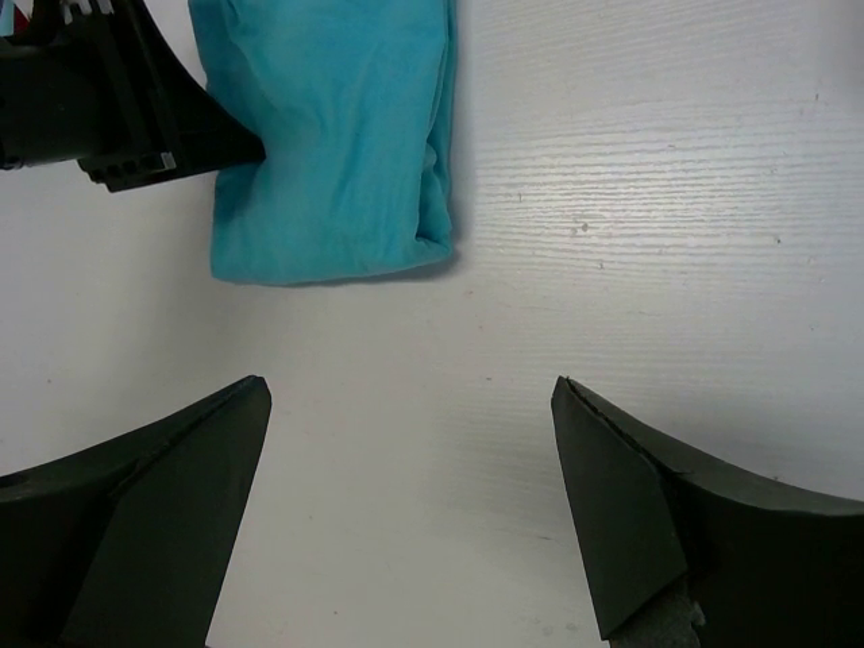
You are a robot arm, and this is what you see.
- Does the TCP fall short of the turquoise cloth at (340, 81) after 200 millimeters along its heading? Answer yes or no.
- yes
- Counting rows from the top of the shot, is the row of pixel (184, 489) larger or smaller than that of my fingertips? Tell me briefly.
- The row number is larger for pixel (184, 489).
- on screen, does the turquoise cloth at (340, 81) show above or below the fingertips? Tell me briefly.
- In the photo, the turquoise cloth at (340, 81) is above the fingertips.
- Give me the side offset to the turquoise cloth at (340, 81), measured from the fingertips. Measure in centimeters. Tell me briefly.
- Taken left-right from the claw, the turquoise cloth at (340, 81) is located 5 centimeters left.
